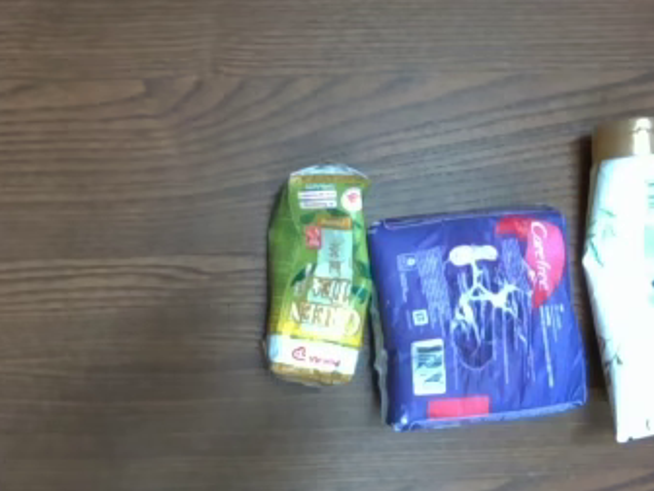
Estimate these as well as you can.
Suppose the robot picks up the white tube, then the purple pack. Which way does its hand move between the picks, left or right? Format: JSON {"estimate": "left"}
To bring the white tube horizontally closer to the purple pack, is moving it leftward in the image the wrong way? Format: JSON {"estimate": "no"}
